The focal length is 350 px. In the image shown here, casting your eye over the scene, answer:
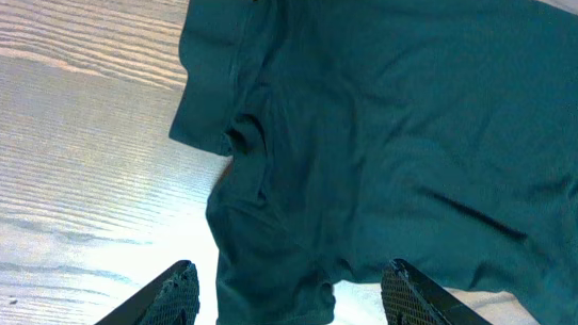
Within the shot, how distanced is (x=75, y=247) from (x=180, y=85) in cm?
23.2

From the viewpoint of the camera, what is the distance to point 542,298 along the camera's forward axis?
460 mm

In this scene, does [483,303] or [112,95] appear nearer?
[112,95]

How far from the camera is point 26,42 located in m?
0.40

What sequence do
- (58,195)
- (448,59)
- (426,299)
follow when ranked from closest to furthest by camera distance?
1. (426,299)
2. (58,195)
3. (448,59)

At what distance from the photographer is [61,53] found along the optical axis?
1.337ft

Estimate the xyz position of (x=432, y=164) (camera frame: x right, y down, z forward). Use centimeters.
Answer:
(18.6, 0.3, 44.9)

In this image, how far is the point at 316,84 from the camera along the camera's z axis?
0.43m

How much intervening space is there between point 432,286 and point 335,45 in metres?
0.40

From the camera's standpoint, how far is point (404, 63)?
0.44m

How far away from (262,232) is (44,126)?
0.952 ft

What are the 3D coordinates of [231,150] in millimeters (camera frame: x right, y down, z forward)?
(-69, -14, 420)

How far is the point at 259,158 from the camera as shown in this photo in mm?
417

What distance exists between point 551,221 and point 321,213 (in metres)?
0.32

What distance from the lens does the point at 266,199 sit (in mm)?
427

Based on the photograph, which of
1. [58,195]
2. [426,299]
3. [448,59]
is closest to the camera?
[426,299]

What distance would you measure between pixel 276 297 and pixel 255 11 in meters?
0.35

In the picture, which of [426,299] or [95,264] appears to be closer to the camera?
[426,299]

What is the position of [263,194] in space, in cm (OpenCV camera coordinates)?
(-3.1, 3.9, 42.6)

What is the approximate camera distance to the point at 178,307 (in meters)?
0.08

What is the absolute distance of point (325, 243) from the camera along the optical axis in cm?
43.6

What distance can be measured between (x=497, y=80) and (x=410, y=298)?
1.552 ft
